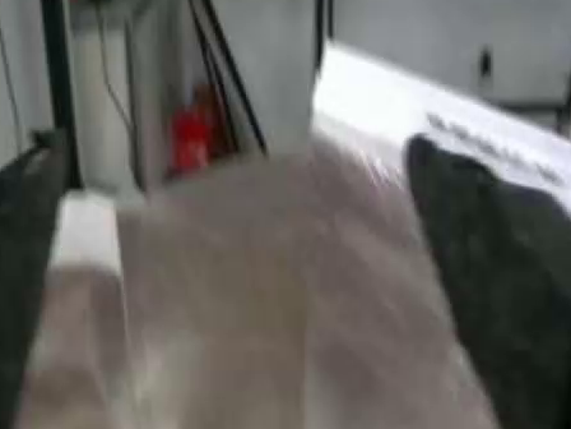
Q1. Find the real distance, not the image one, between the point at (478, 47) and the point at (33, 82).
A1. Around 2.12 meters.

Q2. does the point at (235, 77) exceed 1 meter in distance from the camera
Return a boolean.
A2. true

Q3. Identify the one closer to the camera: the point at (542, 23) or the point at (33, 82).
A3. That would be the point at (33, 82).

